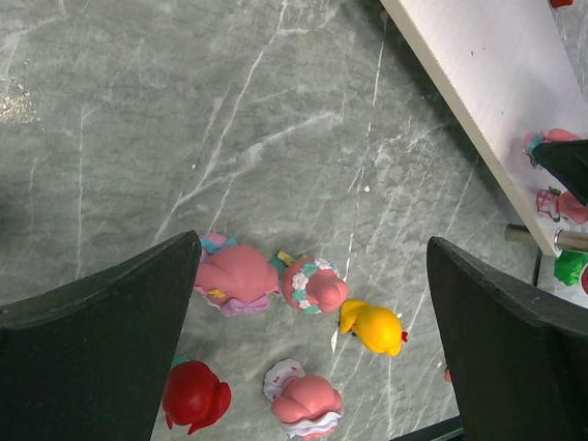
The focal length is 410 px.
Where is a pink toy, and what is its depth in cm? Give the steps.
Pixel: (305, 405)
Edges: (279, 420), (325, 379)
Size in pixels = √((325 − 279)² + (420 − 379)²) = 62 px
Actual size ≈ 4.3 cm
Distance from the camera = focal length × actual size / size in pixels = 410 × 4.3 / 62 = 28.4 cm
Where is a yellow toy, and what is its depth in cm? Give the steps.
Pixel: (375, 324)
Edges: (363, 343), (382, 307)
Size in pixels = √((382 − 363)² + (343 − 307)²) = 41 px
Actual size ≈ 3.4 cm
Distance from the camera = focal length × actual size / size in pixels = 410 × 3.4 / 41 = 34.0 cm
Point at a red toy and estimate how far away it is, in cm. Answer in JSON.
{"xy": [196, 399], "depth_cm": 23.5}
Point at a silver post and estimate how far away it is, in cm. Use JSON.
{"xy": [575, 241], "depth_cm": 48.8}
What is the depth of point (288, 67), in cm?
31.4
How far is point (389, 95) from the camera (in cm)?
38.9
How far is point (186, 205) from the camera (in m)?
0.272
